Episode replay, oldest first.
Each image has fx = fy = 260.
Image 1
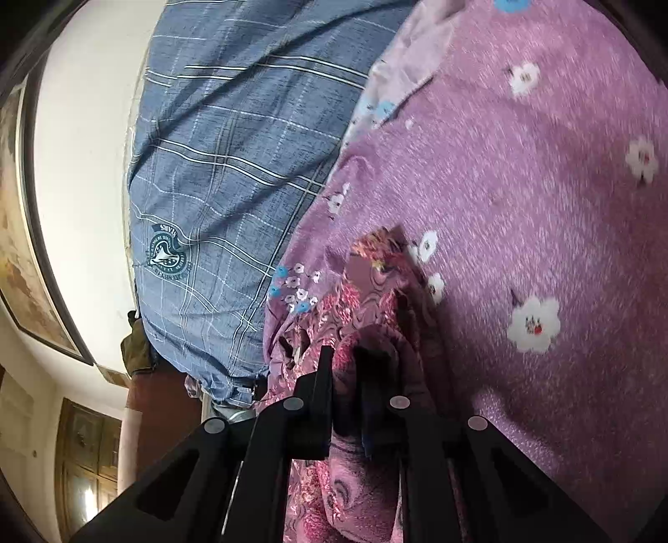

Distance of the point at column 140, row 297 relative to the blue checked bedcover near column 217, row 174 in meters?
0.494m
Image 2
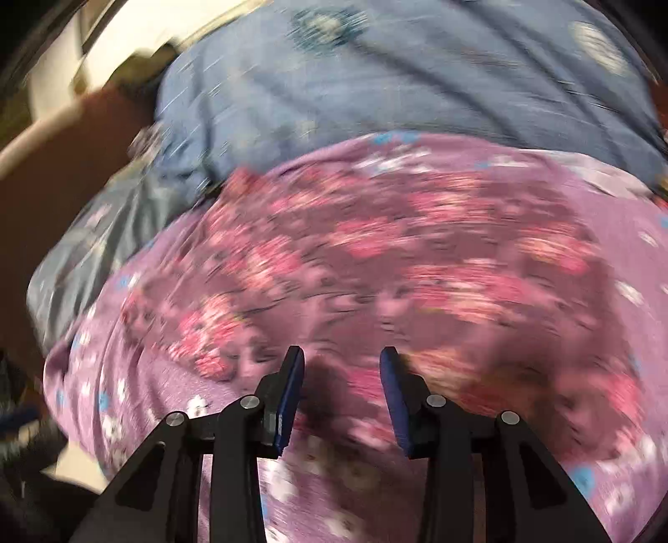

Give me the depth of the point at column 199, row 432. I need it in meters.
0.063m
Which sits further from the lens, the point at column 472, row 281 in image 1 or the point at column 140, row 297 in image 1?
the point at column 140, row 297 in image 1
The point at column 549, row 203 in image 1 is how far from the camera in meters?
0.073m
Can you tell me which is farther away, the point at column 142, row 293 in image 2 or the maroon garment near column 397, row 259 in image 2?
the point at column 142, row 293 in image 2
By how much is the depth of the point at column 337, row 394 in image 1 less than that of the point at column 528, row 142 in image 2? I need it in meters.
0.160m
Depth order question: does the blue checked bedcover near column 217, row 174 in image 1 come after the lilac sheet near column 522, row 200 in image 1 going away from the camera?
yes
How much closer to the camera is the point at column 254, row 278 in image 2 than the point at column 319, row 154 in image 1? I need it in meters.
0.098m
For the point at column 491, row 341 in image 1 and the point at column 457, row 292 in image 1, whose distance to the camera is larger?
the point at column 457, row 292 in image 1
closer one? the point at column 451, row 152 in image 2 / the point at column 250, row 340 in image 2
the point at column 250, row 340 in image 2
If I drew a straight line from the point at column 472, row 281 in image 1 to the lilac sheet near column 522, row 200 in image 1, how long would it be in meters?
0.047m
